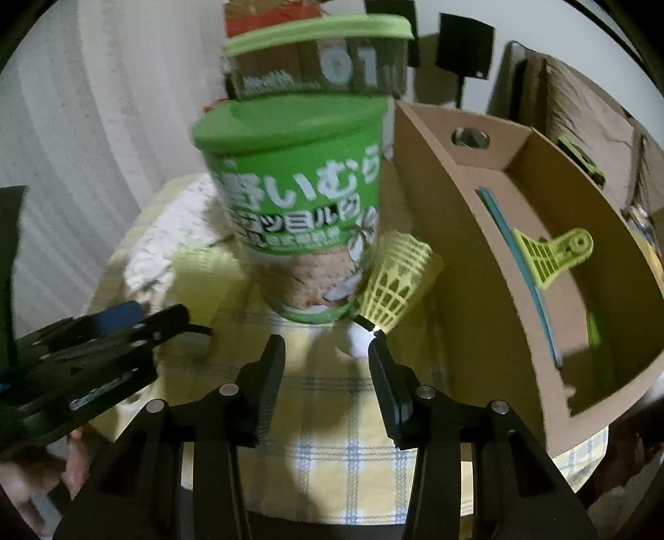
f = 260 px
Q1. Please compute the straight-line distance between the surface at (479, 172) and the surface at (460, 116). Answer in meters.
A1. Just about 0.091 m.

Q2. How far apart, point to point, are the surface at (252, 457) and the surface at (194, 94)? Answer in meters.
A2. Around 0.572 m.

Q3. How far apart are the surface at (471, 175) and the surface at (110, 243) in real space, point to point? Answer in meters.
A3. The distance is about 0.643 m.

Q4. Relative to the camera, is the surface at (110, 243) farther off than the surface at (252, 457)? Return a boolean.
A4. True

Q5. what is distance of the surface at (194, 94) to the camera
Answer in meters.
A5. Roughly 0.364 m from the viewpoint.

